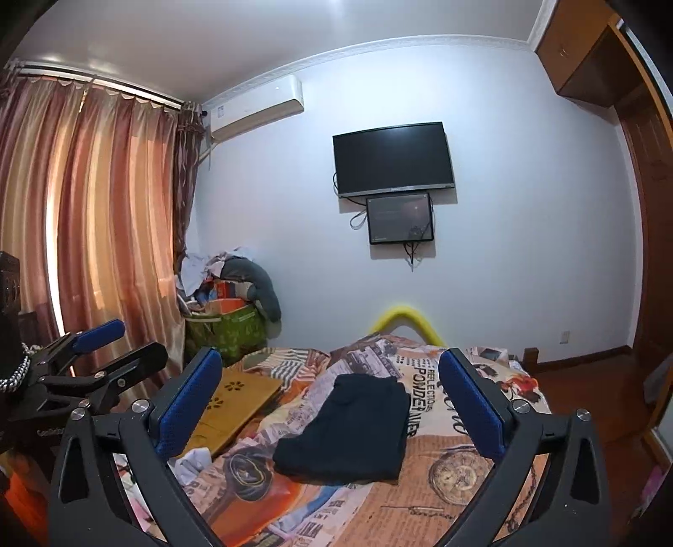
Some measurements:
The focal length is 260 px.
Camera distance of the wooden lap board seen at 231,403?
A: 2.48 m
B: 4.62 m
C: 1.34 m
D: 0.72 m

D

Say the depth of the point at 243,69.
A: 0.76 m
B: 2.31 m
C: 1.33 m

C

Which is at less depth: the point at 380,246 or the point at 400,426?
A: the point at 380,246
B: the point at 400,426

B

